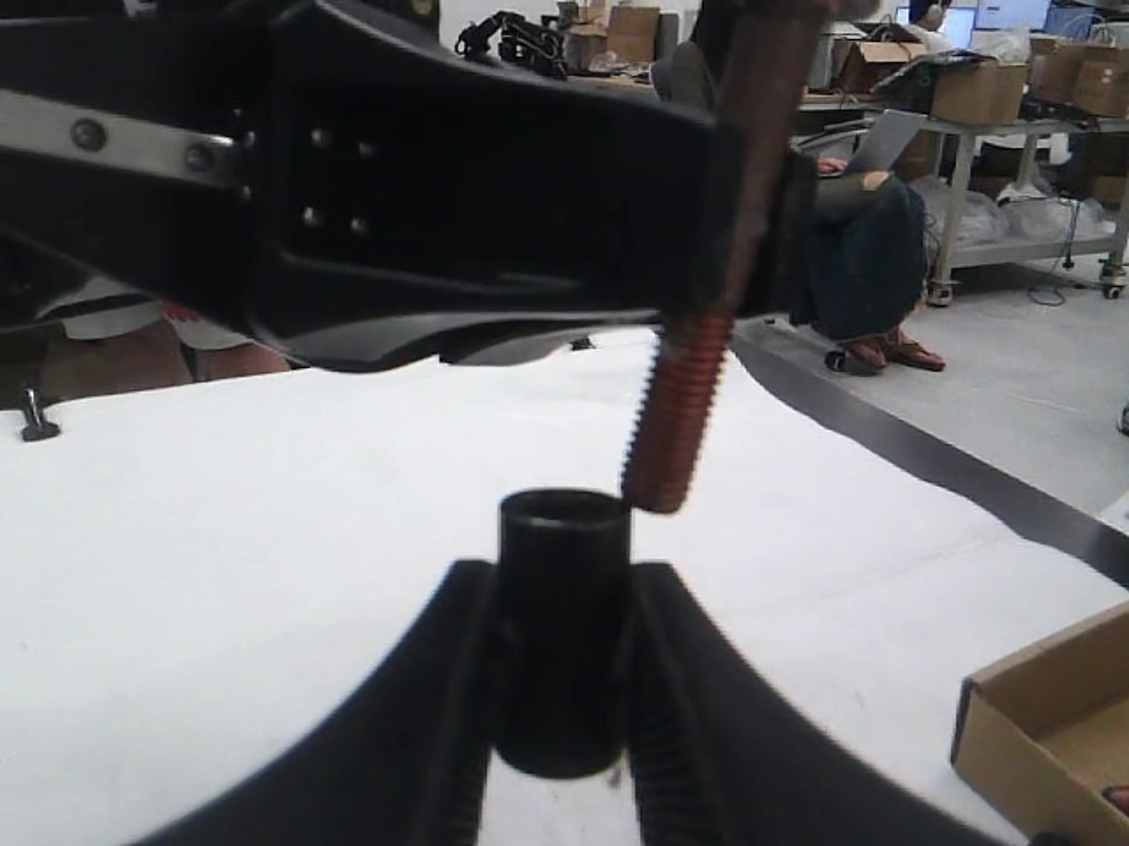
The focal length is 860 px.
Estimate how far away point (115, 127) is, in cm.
12.4
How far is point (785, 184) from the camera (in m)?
0.107
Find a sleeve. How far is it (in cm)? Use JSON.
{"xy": [565, 531], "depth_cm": 10.4}
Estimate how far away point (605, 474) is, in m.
0.539
